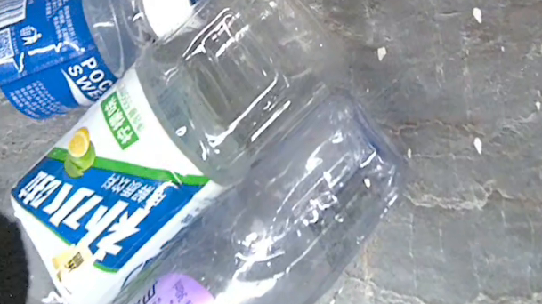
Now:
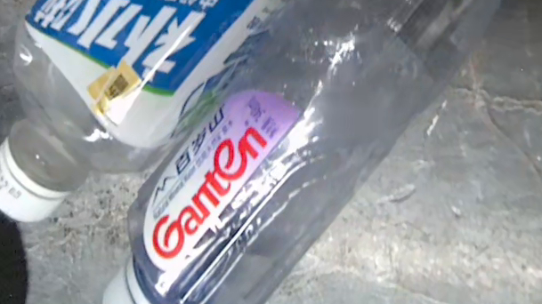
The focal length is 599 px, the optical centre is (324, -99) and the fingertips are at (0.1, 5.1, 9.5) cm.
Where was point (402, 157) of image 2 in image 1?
out of view
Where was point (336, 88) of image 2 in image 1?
[244, 281]
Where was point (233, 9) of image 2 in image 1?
[171, 209]
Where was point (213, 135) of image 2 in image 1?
out of view
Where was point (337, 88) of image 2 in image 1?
[245, 281]
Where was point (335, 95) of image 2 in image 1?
[243, 287]
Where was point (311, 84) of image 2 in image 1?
[225, 276]
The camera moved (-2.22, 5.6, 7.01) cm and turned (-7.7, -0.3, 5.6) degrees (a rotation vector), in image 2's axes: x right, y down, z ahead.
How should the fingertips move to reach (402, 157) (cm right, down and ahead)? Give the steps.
Same point in image 1: out of view, so can't triangulate
Estimated depth ~ 22.9 cm
Right of the camera ~ 3.0 cm
Down from the camera ~ 9.1 cm
From the fingertips = (right, down, depth) - fingertips = (3.0, 9.1, 22.9) - (0.1, 5.1, 9.5) = (2.9, 4.0, 13.4) cm
Is that point where the fingertips would close? no
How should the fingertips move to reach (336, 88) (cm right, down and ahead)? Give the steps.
Same point in image 1: (244, 281)
Lens distortion: small, but non-square pixels can throw off triangulation
Estimated depth ~ 18.5 cm
Right of the camera ~ 0.4 cm
Down from the camera ~ 5.4 cm
From the fingertips = (right, down, depth) - fingertips = (0.4, 5.4, 18.5) - (0.1, 5.1, 9.5) = (0.3, 0.3, 9.0) cm
Is that point where the fingertips would close? no
